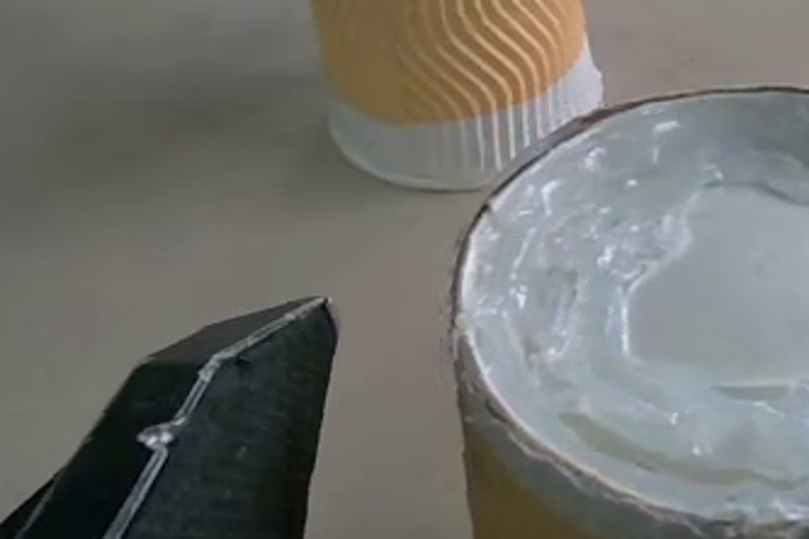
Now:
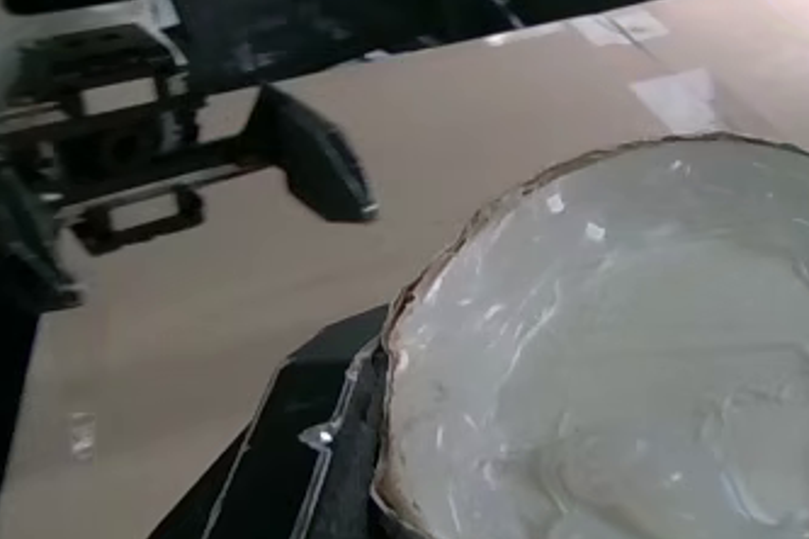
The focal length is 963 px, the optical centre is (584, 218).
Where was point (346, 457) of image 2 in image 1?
on the gripper
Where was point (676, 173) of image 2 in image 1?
moved
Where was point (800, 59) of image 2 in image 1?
out of view
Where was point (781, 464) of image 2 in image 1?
moved
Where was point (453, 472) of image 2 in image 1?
moved
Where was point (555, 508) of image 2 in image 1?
moved
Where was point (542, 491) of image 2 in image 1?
moved
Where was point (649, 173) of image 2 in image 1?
moved
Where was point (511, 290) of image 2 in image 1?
moved
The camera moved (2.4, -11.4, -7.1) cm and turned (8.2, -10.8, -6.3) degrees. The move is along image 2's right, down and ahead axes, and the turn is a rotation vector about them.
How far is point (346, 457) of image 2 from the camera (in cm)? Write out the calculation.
In image 1: it moves with the camera, so can't triangulate
Depth by eye ≈ 7.1 cm
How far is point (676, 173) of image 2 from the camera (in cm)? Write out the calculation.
In image 1: it moved, so can't triangulate
Depth by eye ≈ 9.7 cm
